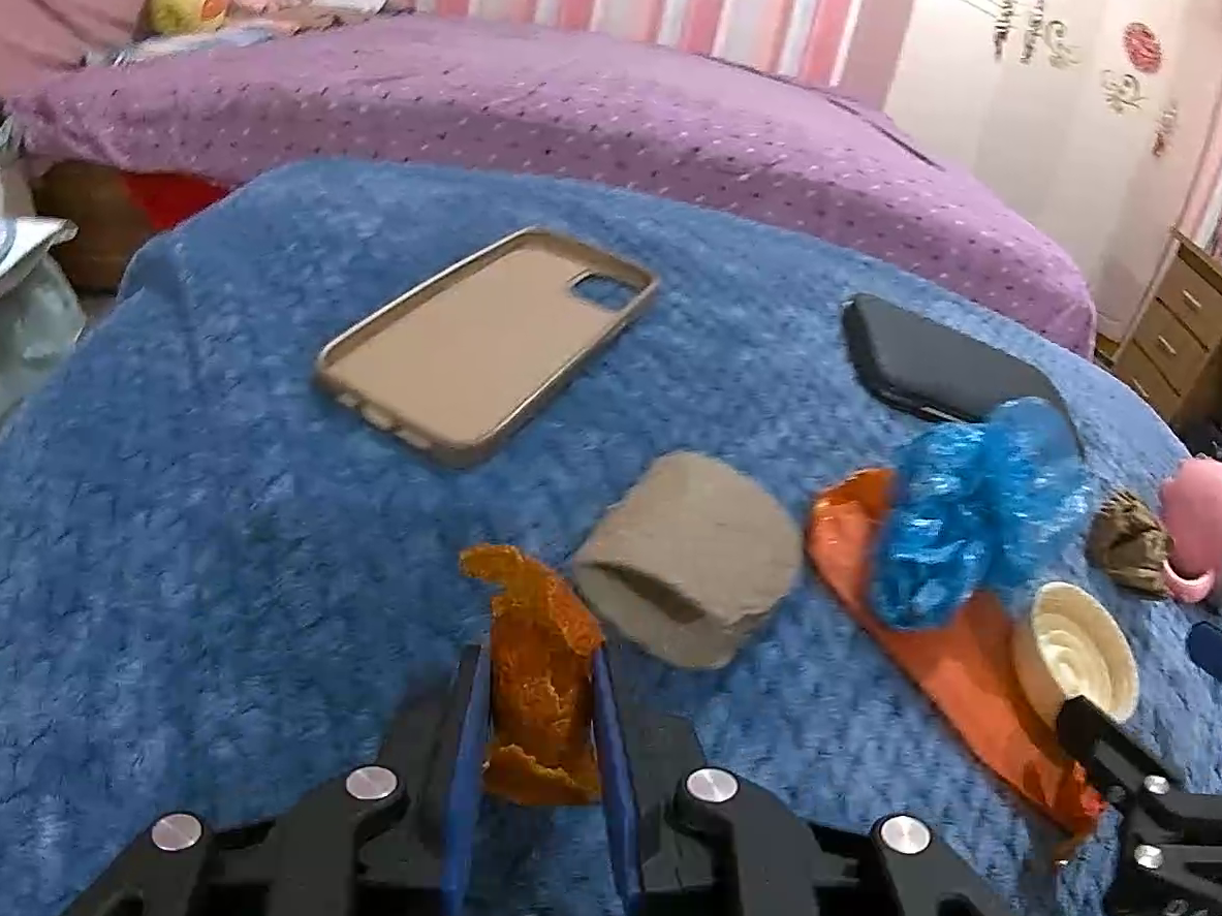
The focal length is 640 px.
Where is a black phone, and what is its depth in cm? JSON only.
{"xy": [920, 366], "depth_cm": 26.5}
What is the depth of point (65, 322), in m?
0.474
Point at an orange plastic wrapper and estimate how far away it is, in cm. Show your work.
Location: (541, 762)
Endpoints: (527, 556), (553, 805)
Apparent size = √((553 − 527)² + (805 − 556)²) = 250 px
Actual size ≈ 4.8 cm
Distance from the camera = focal length × actual size ÷ apparent size = 640 × 4.8 ÷ 250 = 12.3 cm
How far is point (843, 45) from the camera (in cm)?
194.2
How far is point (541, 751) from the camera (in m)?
0.112
